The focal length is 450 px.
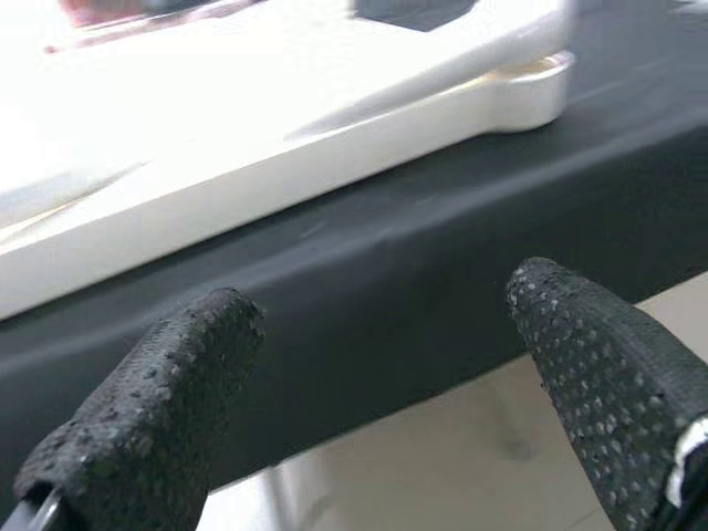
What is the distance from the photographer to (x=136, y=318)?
0.207 meters

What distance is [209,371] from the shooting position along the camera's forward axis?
0.074 m

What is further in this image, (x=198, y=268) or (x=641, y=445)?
(x=198, y=268)

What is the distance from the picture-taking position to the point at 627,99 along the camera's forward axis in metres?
0.282

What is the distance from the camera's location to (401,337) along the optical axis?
231 millimetres

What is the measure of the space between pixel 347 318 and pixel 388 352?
31 mm

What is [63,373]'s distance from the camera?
0.657 ft

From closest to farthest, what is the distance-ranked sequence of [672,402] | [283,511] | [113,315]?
[672,402] → [113,315] → [283,511]

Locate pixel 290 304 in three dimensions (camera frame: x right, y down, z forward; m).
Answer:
(-0.032, 0.017, 0.211)

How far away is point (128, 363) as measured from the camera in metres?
0.068

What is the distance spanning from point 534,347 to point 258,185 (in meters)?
0.183

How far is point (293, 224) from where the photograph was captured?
239 millimetres

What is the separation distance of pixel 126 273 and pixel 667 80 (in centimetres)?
35.0

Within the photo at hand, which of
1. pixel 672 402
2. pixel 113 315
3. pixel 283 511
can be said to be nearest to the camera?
pixel 672 402

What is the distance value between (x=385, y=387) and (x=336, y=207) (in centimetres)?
10.0

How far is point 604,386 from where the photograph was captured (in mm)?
71

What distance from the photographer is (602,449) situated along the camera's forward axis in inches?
2.80

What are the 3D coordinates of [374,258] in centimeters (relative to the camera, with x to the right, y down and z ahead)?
(0.7, -0.5, 21.6)

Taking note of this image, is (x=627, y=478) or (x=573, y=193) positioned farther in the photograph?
(x=573, y=193)

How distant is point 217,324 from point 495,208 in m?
0.177

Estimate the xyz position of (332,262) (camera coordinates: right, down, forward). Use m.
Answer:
(-0.013, -0.003, 0.214)

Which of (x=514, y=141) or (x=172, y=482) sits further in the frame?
(x=514, y=141)

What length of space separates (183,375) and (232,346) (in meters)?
0.020
